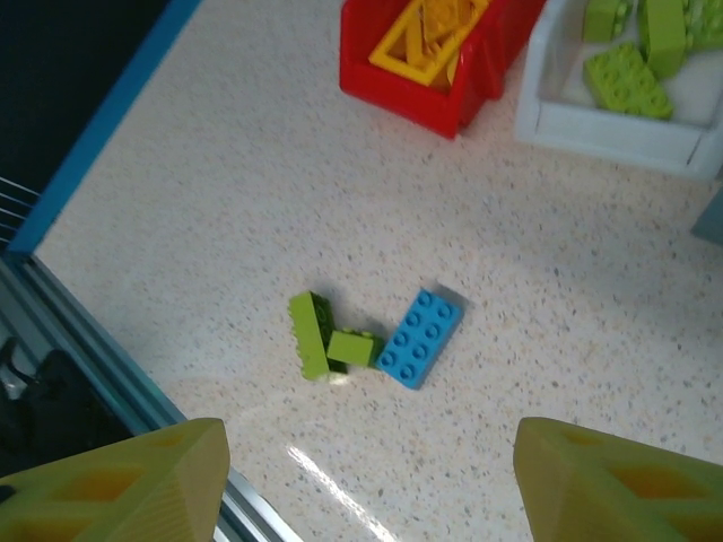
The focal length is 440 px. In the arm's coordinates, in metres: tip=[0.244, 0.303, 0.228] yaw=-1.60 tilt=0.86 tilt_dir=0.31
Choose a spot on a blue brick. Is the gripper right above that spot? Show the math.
Blue brick: pixel (419, 337)
Spot straight below the gripper: (492, 430)
Gap right in the picture ≈ -0.040 m
Gap up in the picture ≈ 0.061 m
Picture right, in the arm's axes = (cos(yaw), sin(yaw)) = (cos(-1.60), sin(-1.60)) = (-0.029, -1.000)
Picture up, in the arm's axes = (-sin(yaw), cos(yaw)) = (1.000, -0.029)
Move = gap right × picture right + gap up × picture up = -0.040 × (-0.029, -1.000) + 0.061 × (1.000, -0.029) = (0.062, 0.038) m
New position = tip + move = (0.244, 0.303) + (0.062, 0.038) = (0.306, 0.341) m
Length of the move = √(0.062² + 0.038²) = 0.073 m
Lined up (within 0.02 m)? 0.073 ≥ 0.02, so no
